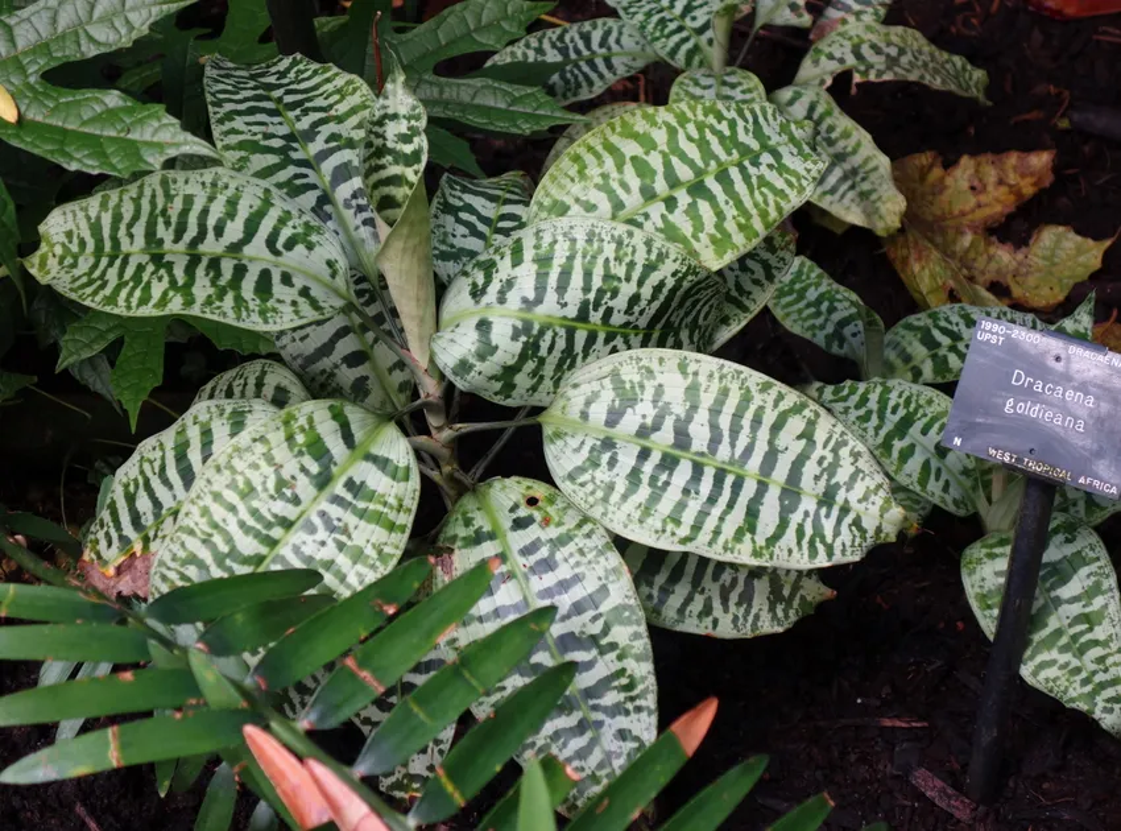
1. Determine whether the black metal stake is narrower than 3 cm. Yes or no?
yes
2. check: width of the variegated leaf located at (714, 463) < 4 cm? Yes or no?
no
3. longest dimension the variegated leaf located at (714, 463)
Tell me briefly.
Somewhere around 16.9 cm.
